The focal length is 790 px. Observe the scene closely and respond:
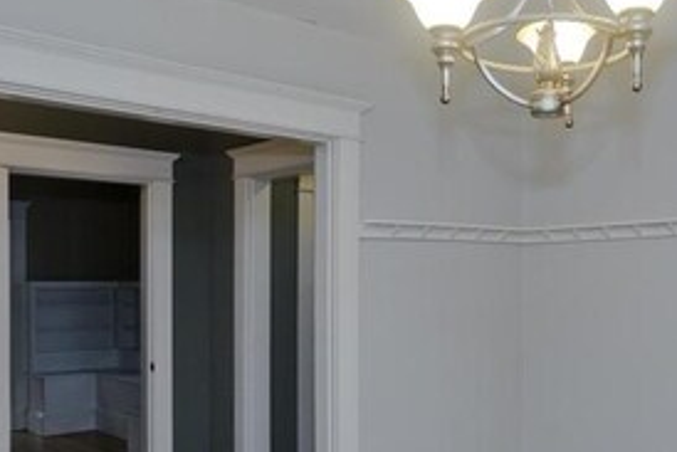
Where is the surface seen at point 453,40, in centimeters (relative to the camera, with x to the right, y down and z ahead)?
(30, -46, 201)

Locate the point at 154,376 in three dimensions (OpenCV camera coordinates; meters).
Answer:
(-1.13, 0.98, 5.30)

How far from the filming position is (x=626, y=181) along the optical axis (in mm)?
4028

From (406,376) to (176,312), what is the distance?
2021 millimetres

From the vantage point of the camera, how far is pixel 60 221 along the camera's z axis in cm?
889

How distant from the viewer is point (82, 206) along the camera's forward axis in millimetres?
9039

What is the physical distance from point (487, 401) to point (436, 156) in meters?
1.39

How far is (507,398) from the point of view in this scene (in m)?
4.42

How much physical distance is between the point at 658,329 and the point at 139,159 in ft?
10.9

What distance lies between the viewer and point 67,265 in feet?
29.0

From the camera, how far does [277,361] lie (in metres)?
5.27

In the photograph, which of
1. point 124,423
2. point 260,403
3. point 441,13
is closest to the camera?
point 441,13

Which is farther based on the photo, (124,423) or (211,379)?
(124,423)

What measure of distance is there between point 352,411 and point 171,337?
1971mm

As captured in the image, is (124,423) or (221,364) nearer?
(221,364)

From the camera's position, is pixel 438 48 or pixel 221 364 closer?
pixel 438 48

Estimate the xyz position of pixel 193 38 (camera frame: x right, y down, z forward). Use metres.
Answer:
(-0.56, -0.75, 3.49)

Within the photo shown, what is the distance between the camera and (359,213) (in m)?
3.89

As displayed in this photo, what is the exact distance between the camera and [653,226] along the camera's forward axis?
3865 mm

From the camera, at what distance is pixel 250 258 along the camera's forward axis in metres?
5.18

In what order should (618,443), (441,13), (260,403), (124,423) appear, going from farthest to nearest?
(124,423) → (260,403) → (618,443) → (441,13)

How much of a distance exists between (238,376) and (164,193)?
4.16 ft

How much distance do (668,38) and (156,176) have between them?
10.6ft
